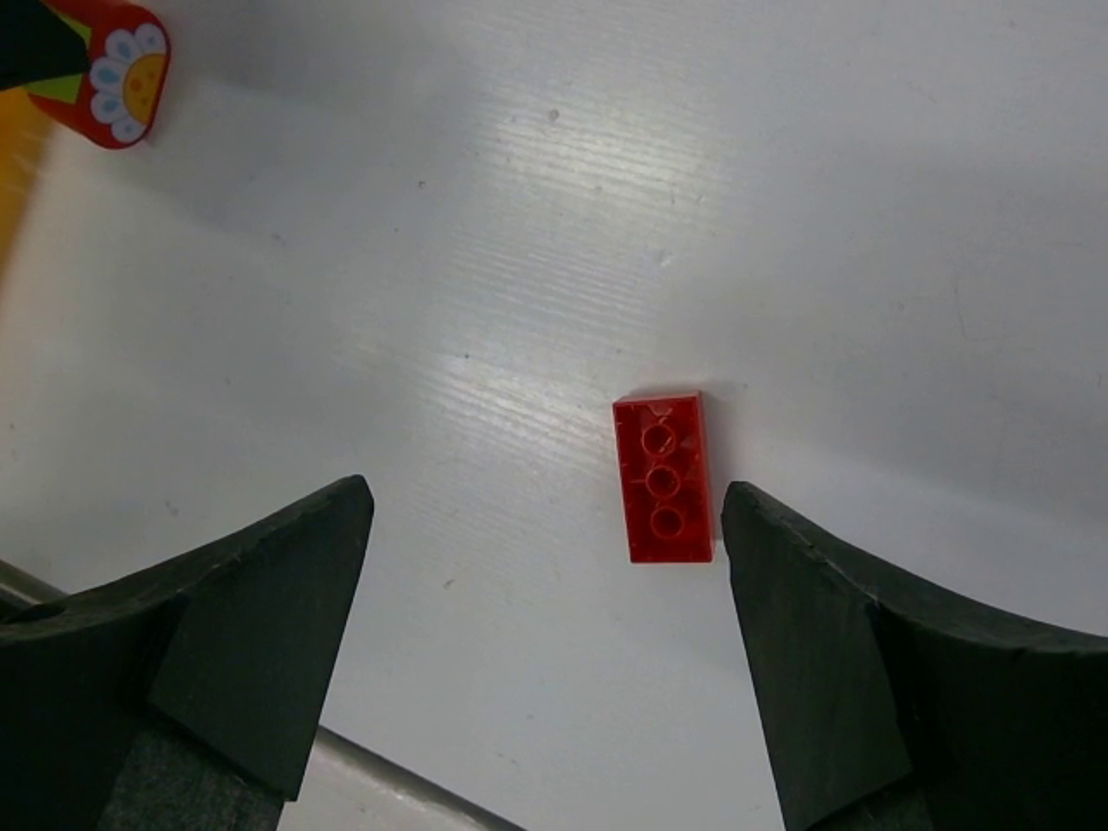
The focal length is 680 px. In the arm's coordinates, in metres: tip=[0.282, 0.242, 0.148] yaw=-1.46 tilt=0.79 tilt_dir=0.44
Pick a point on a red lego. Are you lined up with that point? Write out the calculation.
Red lego: pixel (660, 431)
Going straight down, the gripper lands at: (652, 420)
Error right in the picture ≈ 0.003 m
Error up in the picture ≈ -0.004 m
Picture right, in the arm's axes = (cos(yaw), sin(yaw)) = (cos(-1.46), sin(-1.46)) = (0.111, -0.994)
Picture up, in the arm's axes = (-sin(yaw), cos(yaw)) = (0.994, 0.111)
Move = error right × picture right + error up × picture up = 0.003 × (0.111, -0.994) + (-0.004) × (0.994, 0.111) = (-0.004, -0.003) m
Goal = tip + move = (0.282, 0.242) + (-0.004, -0.003) = (0.278, 0.239) m
Distance to move = √((-0.004)² + (-0.003)²) = 0.005 m
Lined up (within 0.02 m)? 0.005 < 0.02, so yes
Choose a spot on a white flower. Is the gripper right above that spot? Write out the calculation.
White flower: pixel (128, 73)
Going straight down, the gripper lands at: (652, 420)
Error right in the picture ≈ -0.236 m
Error up in the picture ≈ 0.148 m
Picture right, in the arm's axes = (cos(yaw), sin(yaw)) = (cos(-1.46), sin(-1.46)) = (0.111, -0.994)
Picture up, in the arm's axes = (-sin(yaw), cos(yaw)) = (0.994, 0.111)
Move = error right × picture right + error up × picture up = -0.236 × (0.111, -0.994) + 0.148 × (0.994, 0.111) = (0.121, 0.251) m
Goal = tip + move = (0.282, 0.242) + (0.121, 0.251) = (0.403, 0.493) m
Distance to move = √(0.121² + 0.251²) = 0.279 m
Lined up (within 0.02 m)? 0.279 ≥ 0.02, so no
